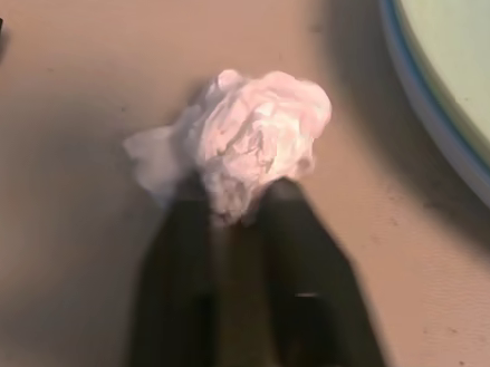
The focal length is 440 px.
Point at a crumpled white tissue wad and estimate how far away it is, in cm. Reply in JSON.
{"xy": [256, 141], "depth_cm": 10.1}
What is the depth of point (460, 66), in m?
0.13
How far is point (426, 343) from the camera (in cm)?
10.7
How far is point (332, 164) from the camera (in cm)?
13.0
